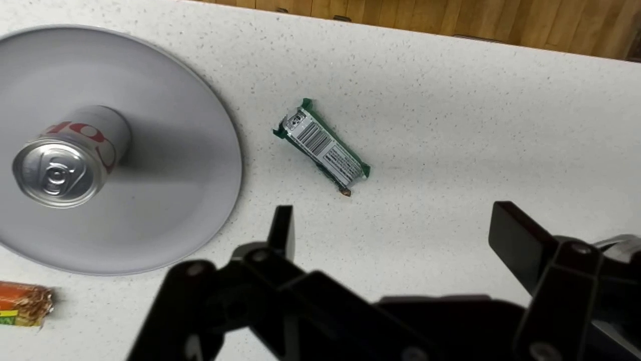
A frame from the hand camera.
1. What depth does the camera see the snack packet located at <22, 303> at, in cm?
The estimated depth of the snack packet located at <22, 303> from the camera is 39.5 cm.
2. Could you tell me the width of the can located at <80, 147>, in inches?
Edge to edge, the can located at <80, 147> spans 2.3 in.
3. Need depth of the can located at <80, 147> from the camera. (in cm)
The depth of the can located at <80, 147> is 26.5 cm.
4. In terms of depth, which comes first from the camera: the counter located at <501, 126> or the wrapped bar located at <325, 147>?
Checking the counter located at <501, 126> against the wrapped bar located at <325, 147>, the one with less depth is the wrapped bar.
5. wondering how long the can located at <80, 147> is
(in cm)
The real-world length of the can located at <80, 147> comes to approximately 11.0 cm.
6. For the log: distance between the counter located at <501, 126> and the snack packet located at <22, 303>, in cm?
The counter located at <501, 126> and the snack packet located at <22, 303> are 59.5 cm apart.
